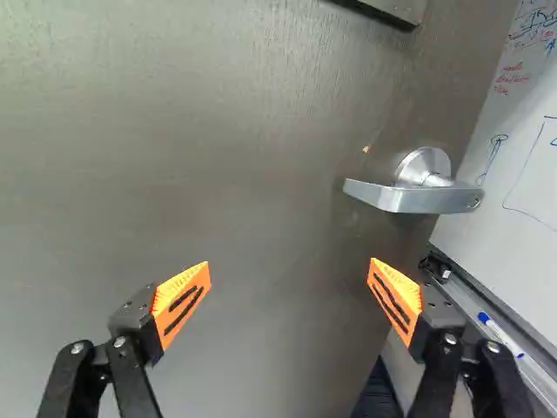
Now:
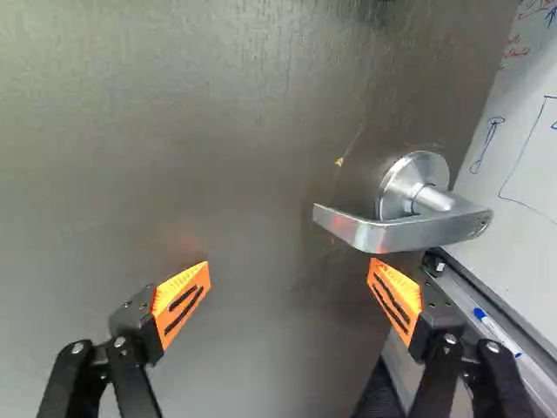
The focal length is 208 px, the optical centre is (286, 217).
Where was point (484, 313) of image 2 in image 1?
[488, 317]
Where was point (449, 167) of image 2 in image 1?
[451, 161]
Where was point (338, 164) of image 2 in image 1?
[365, 151]
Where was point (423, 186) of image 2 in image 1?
[430, 174]
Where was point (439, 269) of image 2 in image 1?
[444, 276]
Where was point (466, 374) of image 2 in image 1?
on the gripper
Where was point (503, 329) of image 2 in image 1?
[506, 332]
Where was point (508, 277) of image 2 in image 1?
[511, 282]
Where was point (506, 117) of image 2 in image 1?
[509, 135]
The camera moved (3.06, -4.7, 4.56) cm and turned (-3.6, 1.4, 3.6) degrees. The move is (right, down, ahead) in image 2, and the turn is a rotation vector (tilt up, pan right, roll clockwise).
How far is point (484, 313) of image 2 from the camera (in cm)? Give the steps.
Same point in image 1: (488, 317)
Lens distortion: small
Without the rotation = (488, 317) rotated by (3.6, -1.4, -3.6) degrees = (479, 287)
Parallax in y = 287 - 313 = -26 px
Pixels from centre = 287 - 217 = 70 px
Depth = (focal length * move down - pixels from centre * move ahead) / parallax = (208 * (-4.7) - 70 * 4.56) / (-26) = (-977.6 - 319.2) / (-26) = -1296.8 / (-26) = 49.9 cm
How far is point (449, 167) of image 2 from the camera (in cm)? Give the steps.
Same point in image 1: (451, 161)
Lens distortion: small
Without the rotation = (451, 161) rotated by (3.6, -1.4, -3.6) degrees = (442, 138)
Parallax in y = 138 - 167 = -29 px
Pixels from centre = 138 - 217 = -79 px
Depth = (focal length * move down - pixels from centre * move ahead) / parallax = (208 * (-4.7) - (-79) * 4.56) / (-29) = (-977.6 - (-360.24)) / (-29) = -617.36 / (-29) = 21.3 cm
